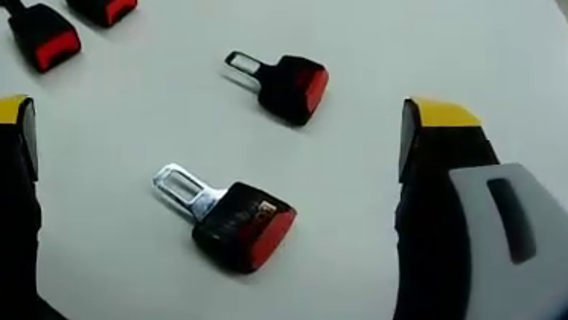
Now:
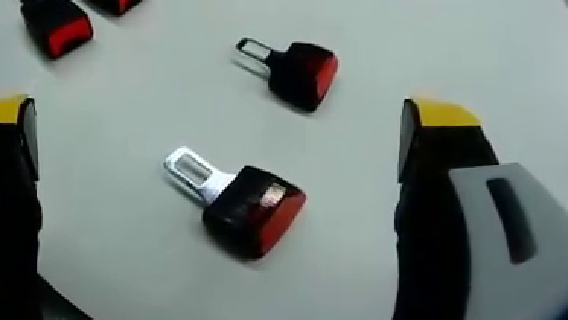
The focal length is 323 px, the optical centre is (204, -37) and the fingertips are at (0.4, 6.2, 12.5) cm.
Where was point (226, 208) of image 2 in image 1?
[216, 225]
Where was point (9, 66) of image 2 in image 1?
out of view
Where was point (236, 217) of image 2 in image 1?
[225, 233]
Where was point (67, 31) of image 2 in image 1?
[55, 44]
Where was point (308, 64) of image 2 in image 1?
[298, 78]
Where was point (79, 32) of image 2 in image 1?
[67, 46]
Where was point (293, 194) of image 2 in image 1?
[284, 210]
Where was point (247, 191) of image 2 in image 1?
[237, 207]
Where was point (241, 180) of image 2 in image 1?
[231, 197]
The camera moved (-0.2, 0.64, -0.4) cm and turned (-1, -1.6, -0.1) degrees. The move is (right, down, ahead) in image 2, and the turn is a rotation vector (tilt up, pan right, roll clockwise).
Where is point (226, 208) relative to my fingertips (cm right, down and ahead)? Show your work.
In image 1: (216, 225)
Lens distortion: too large to triangulate
Depth by eye ≈ 14.5 cm
Right of the camera ≈ 1.2 cm
Down from the camera ≈ 14.0 cm
From the fingertips = (right, down, depth) - fingertips = (1.2, 14.0, 14.5) - (0.4, 6.2, 12.5) = (0.8, 7.8, 2.0) cm
Would closing now pinch that exact spot? no
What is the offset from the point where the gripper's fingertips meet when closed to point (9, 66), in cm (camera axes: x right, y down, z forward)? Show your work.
In image 1: out of view, so can't triangulate
Depth by eye ≈ 25.4 cm
Right of the camera ≈ -18.5 cm
Down from the camera ≈ 9.7 cm
From the fingertips = (right, down, depth) - fingertips = (-18.5, 9.7, 25.4) - (0.4, 6.2, 12.5) = (-18.9, 3.5, 12.9) cm
Would closing now pinch that exact spot? no
